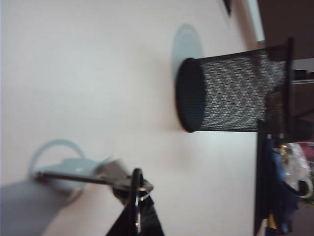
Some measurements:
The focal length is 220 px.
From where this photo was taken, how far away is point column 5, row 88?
9.1 cm
